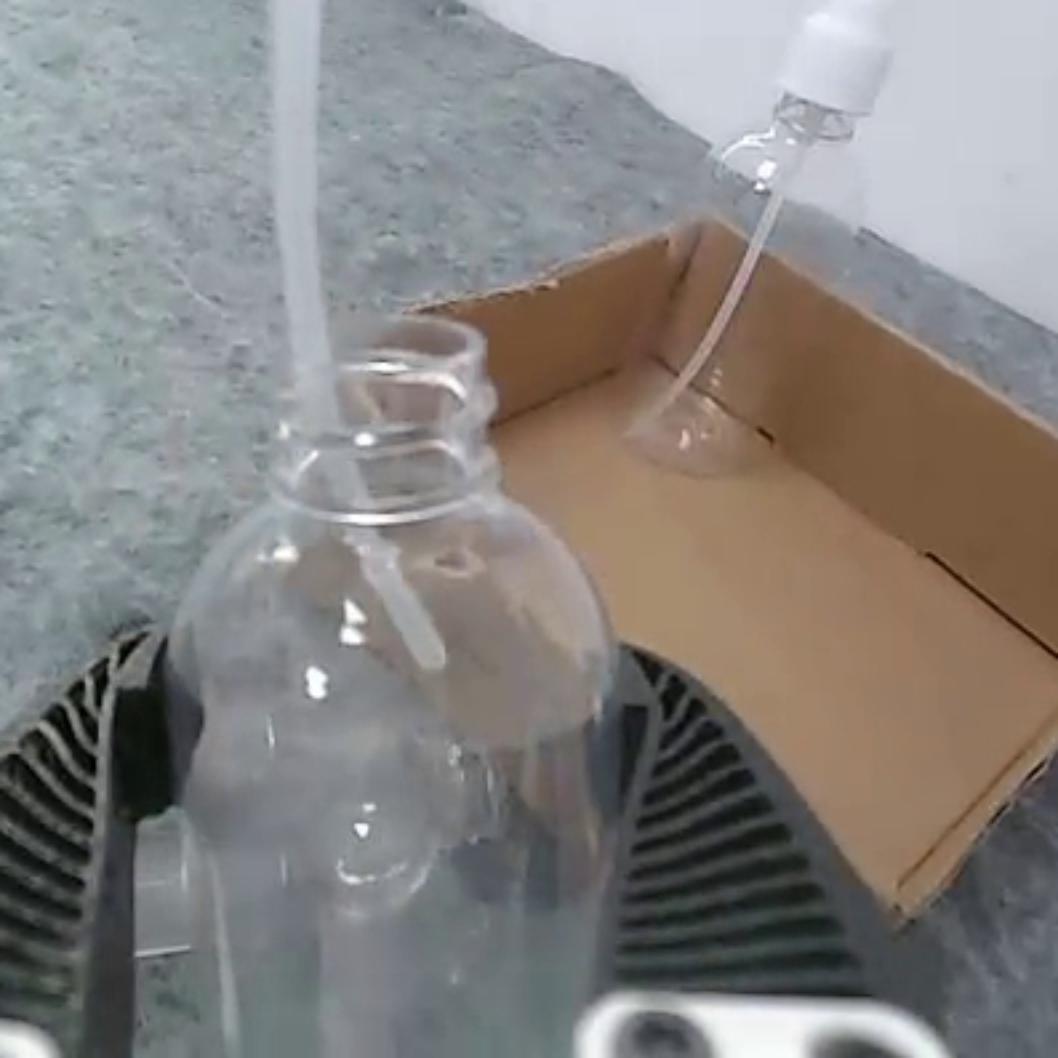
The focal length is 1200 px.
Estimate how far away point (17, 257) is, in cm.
35.8
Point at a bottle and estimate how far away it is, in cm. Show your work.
Position in the image: (398, 803)
Edge pixels: (169, 688), (614, 684)
Size in the image = √((614 − 169)² + (688 − 684)²) = 445 px
True size ≈ 4.2 cm
Depth = focal length × true size ÷ size in the image = 1200 × 4.2 ÷ 445 = 11.3 cm
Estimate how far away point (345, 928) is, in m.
0.111
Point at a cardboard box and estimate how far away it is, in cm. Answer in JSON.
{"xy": [931, 579], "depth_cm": 32.4}
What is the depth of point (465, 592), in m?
0.108
